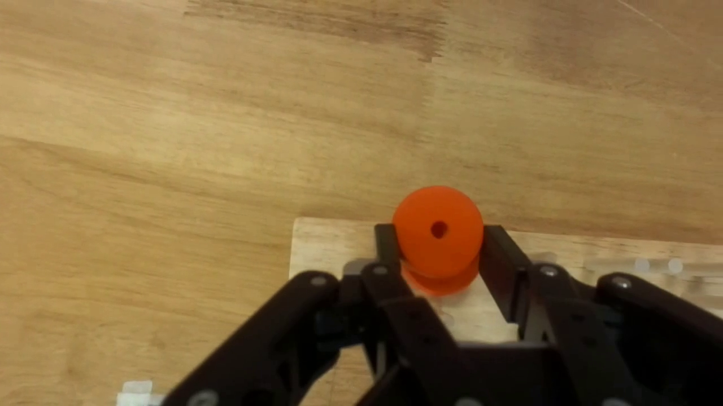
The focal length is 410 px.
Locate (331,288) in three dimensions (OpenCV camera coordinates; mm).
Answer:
(-9, 23, 115)

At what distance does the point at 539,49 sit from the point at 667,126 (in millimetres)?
80

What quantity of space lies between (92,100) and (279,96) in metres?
0.091

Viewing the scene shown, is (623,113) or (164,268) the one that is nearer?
(164,268)

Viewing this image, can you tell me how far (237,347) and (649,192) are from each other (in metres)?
0.220

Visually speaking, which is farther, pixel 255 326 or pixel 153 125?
pixel 153 125

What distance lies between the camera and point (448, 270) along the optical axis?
0.158 meters

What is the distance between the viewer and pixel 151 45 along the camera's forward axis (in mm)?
210

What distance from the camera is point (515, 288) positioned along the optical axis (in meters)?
0.133

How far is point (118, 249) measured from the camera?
0.194 meters

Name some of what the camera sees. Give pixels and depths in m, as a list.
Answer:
- wooden peg holder (324, 239): 0.198 m

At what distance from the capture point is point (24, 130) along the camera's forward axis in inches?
7.84

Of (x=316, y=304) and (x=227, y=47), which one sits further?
(x=227, y=47)

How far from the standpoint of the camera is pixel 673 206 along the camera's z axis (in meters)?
0.216

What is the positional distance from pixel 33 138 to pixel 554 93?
26.3 cm

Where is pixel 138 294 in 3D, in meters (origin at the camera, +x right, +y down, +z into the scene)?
(-0.104, 0.041, 0.191)

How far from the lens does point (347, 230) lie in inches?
7.84

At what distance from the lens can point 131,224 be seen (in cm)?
19.6
